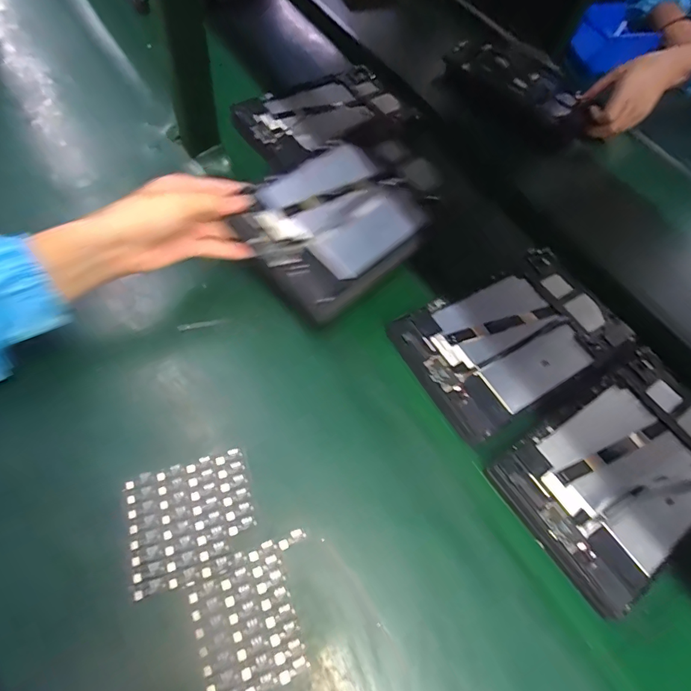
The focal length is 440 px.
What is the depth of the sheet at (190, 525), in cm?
36.9
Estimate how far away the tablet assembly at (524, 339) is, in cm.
48.3
